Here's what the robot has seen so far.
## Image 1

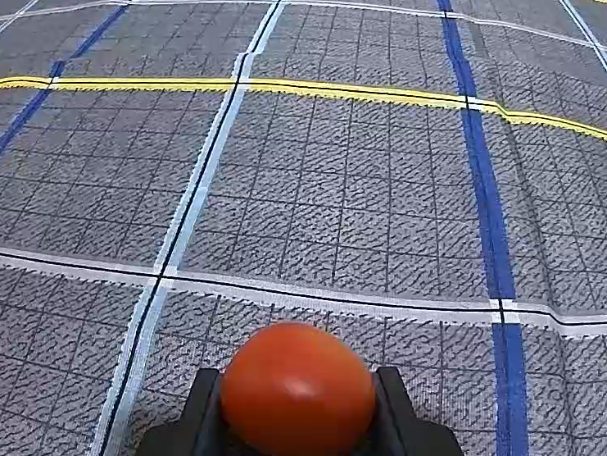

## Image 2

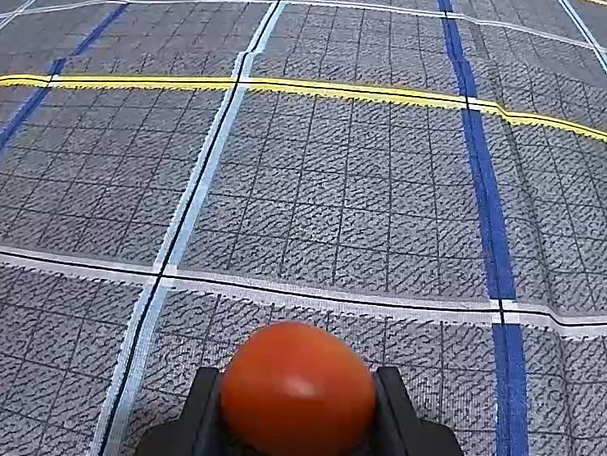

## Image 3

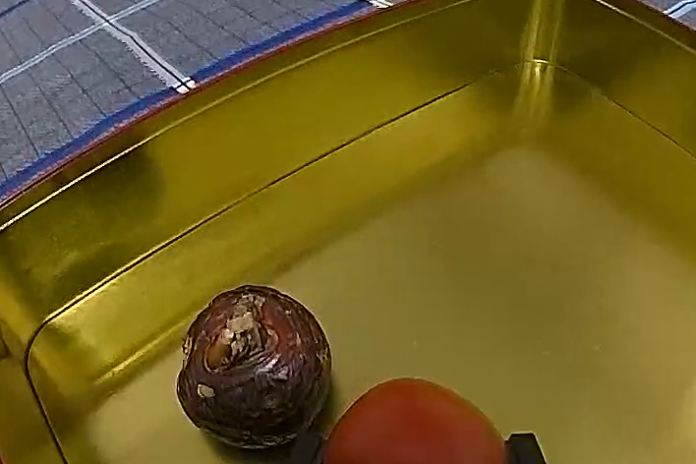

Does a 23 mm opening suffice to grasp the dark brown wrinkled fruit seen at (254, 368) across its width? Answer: no
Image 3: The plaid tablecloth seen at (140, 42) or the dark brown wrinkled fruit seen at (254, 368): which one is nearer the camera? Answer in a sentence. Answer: The nearer one is the dark brown wrinkled fruit.
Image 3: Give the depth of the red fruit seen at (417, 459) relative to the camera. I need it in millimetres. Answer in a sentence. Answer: I'd estimate 101 mm.
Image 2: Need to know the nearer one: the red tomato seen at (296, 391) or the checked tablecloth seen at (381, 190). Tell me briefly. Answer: The red tomato.
